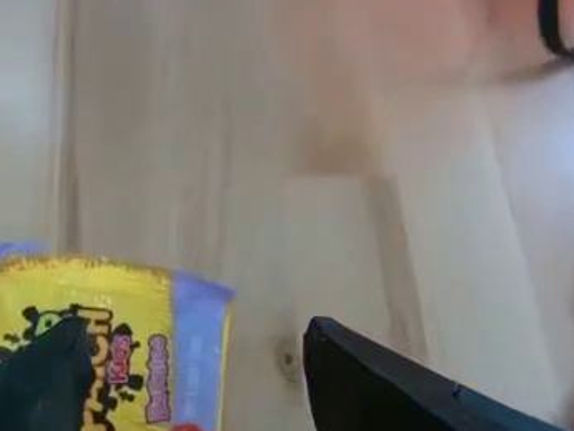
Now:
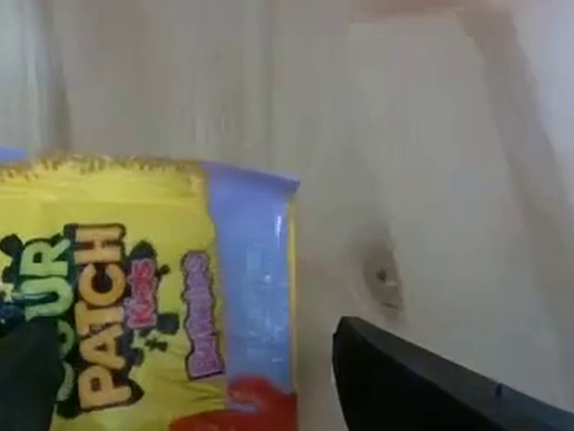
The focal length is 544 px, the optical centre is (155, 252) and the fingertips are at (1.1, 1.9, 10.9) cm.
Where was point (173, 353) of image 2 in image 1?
[137, 403]
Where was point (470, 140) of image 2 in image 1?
[357, 270]
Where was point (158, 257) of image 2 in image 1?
[133, 335]
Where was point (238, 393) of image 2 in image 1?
out of view
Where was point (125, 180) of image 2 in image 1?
[115, 276]
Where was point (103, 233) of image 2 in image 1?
[97, 314]
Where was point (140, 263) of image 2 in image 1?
[120, 338]
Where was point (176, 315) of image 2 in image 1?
[141, 377]
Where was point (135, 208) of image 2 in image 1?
[120, 297]
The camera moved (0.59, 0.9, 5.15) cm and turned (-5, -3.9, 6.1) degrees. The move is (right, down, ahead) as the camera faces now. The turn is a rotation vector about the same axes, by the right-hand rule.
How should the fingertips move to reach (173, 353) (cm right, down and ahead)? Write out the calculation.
Same point in image 1: (137, 403)
Lens distortion: small
Without the rotation = (137, 403) rotated by (5, 3.9, -6.1) degrees = (187, 352)
Parallax in x = 187 - 173 = 14 px
Pixels from centre = 187 - 155 = 32 px
Depth = (focal length * move right - pixels from centre * move ahead) / parallax = (544 * 0.59 - 32 * 5.15) / 14 = (320.96 - 164.8) / 14 = 156.16 / 14 = 11.2 cm
Right of the camera = (x - centre x) * depth / focal length = (173 - 155) * 11.2 / 544 = 0.4 cm
Down from the camera = (y - centre y) * depth / focal length = (353 - 252) * 11.2 / 544 = 2.1 cm
Offset = (right, down, depth) - fingertips = (0.4, 2.1, 11.2) - (1.1, 1.9, 10.9) = (-0.7, 0.2, 0.3) cm
Between the fingers? yes
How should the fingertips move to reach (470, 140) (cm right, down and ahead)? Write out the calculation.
Same point in image 1: (357, 270)
Lens distortion: small
Without the rotation = (357, 270) rotated by (5, 3.9, -6.1) degrees = (399, 198)
Parallax in x = 399 - 470 = -71 px
Pixels from centre = 399 - 155 = 244 px
Depth = (focal length * move right - pixels from centre * move ahead) / parallax = (544 * 0.59 - 244 * 5.15) / (-71) = (320.96 - 1256.6) / (-71) = -935.64 / (-71) = 13.2 cm
Right of the camera = (x - centre x) * depth / focal length = (470 - 155) * 13.2 / 544 = 7.6 cm
Down from the camera = (y - centre y) * depth / focal length = (140 - 252) * 13.2 / 544 = -2.7 cm
Offset = (right, down, depth) - fingertips = (7.6, -2.7, 13.2) - (1.1, 1.9, 10.9) = (6.5, -4.6, 2.3) cm
Between the fingers? no
